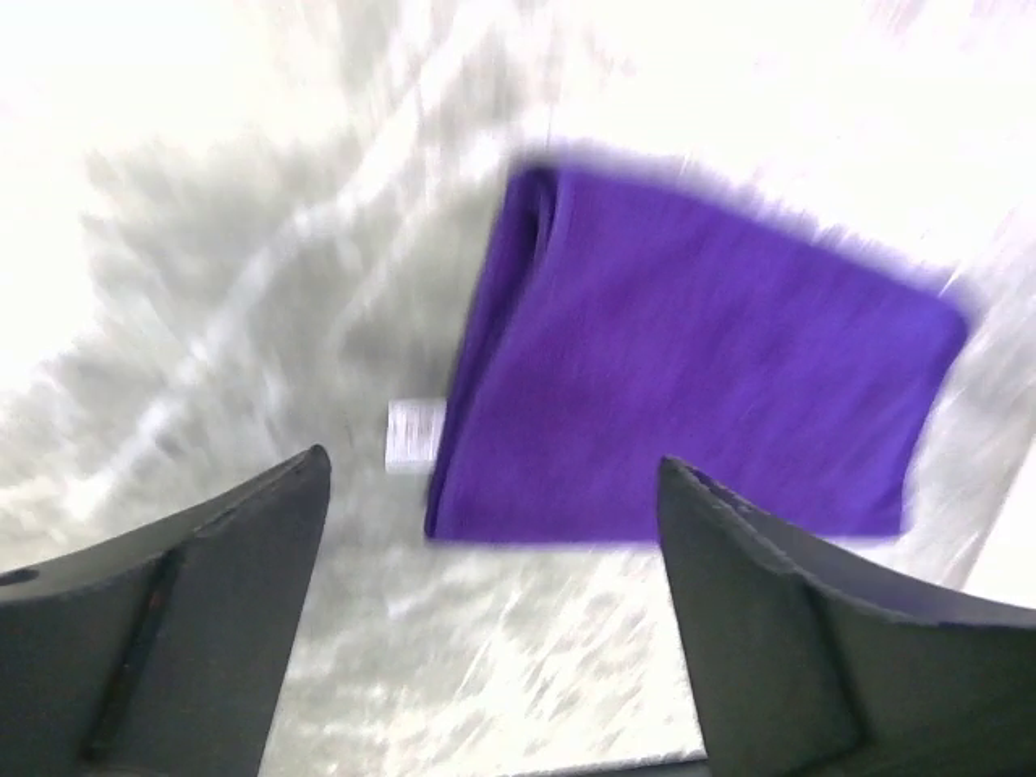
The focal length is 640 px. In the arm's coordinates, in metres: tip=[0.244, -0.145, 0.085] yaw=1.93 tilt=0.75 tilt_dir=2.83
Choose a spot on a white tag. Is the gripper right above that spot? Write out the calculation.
White tag: at (415, 420)
Spot straight below the gripper: (382, 379)
Offset right in the picture ≈ 0.011 m
Offset up in the picture ≈ -0.017 m
Picture right, in the arm's axes = (cos(yaw), sin(yaw)) = (cos(1.93), sin(1.93)) = (-0.352, 0.936)
Picture up, in the arm's axes = (-sin(yaw), cos(yaw)) = (-0.936, -0.352)
Move = offset right × picture right + offset up × picture up = 0.011 × (-0.352, 0.936) + (-0.017) × (-0.936, -0.352) = (0.012, 0.016) m
Target = tip + move = (0.244, -0.145) + (0.012, 0.016) = (0.256, -0.129) m
Length of the move = √(0.012² + 0.016²) = 0.02000 m
Lined up (within 0.02 m)? 0.02000 ≥ 0.02, so no
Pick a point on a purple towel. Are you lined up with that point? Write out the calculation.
Purple towel: at (649, 324)
Spot straight below the gripper: (382, 379)
Offset right in the picture ≈ 0.101 m
Offset up in the picture ≈ 0.012 m
Picture right, in the arm's axes = (cos(yaw), sin(yaw)) = (cos(1.93), sin(1.93)) = (-0.352, 0.936)
Picture up, in the arm's axes = (-sin(yaw), cos(yaw)) = (-0.936, -0.352)
Move = offset right × picture right + offset up × picture up = 0.101 × (-0.352, 0.936) + 0.012 × (-0.936, -0.352) = (-0.047, 0.090) m
Target = tip + move = (0.244, -0.145) + (-0.047, 0.090) = (0.197, -0.055) m
Length of the move = √((-0.047)² + 0.090²) = 0.102 m
Lined up (within 0.02 m)? 0.102 ≥ 0.02, so no
